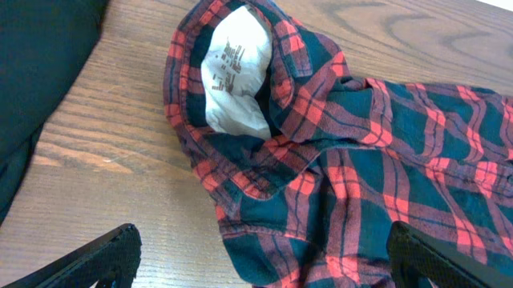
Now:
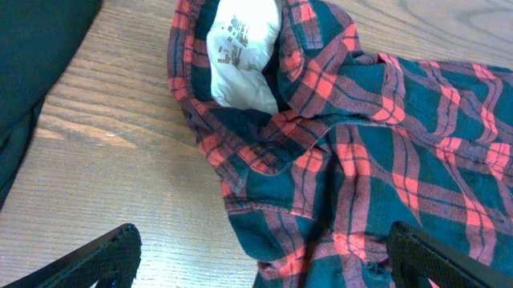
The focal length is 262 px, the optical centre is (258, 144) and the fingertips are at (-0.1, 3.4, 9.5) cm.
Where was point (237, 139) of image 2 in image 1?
[230, 164]
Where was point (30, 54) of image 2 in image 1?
[30, 83]
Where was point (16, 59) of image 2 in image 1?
[15, 88]
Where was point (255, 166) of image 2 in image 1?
[248, 191]
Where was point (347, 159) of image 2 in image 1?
[338, 182]
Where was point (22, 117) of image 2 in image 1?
[20, 145]
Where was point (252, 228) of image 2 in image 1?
[247, 251]
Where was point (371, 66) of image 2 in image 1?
[359, 91]
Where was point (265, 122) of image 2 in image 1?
[258, 147]
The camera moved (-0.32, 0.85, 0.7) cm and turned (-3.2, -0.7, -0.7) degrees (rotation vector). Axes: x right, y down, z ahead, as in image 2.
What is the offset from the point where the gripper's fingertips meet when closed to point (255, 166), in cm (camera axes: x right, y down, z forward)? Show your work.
In image 1: (248, 191)
Lens distortion: small
With the camera's turn undone = (248, 191) rotated by (3.2, 0.7, 0.7) degrees = (251, 176)
Disparity in y = 176 - 166 = 10 px
Pixels from centre = 176 - 144 = 32 px
Depth = (focal length * move down - pixels from centre * move ahead) / disparity = (262 * 0.85 - 32 * 0.7) / 10 = (222.7 - 22.4) / 10 = 200.3 / 10 = 20.0 cm
Right of the camera = (x - centre x) * depth / focal length = (255 - 258) * 20.0 / 262 = -0.2 cm
Down from the camera = (y - centre y) * depth / focal length = (166 - 144) * 20.0 / 262 = 1.7 cm
From the fingertips = (right, down, depth) - fingertips = (-0.2, 1.7, 20.0) - (-0.1, 3.4, 9.5) = (-0.1, -1.7, 10.5) cm
If I closed now, would that point be between the fingertips? no
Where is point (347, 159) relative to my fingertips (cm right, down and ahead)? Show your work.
In image 1: (338, 182)
Lens distortion: small
With the camera's turn undone = (338, 182) rotated by (3.2, 0.7, 0.7) degrees = (341, 168)
Disparity in y = 168 - 159 = 9 px, too small to triangulate
Estimated depth ≈ 22.8 cm
Right of the camera = (x - centre x) * depth / focal length = (347 - 258) * 22.8 / 262 = 7.7 cm
Down from the camera = (y - centre y) * depth / focal length = (159 - 144) * 22.8 / 262 = 1.3 cm
From the fingertips = (right, down, depth) - fingertips = (7.7, 1.3, 22.8) - (-0.1, 3.4, 9.5) = (7.8, -2.1, 13.3) cm
If I closed now, would that point be between the fingertips? no
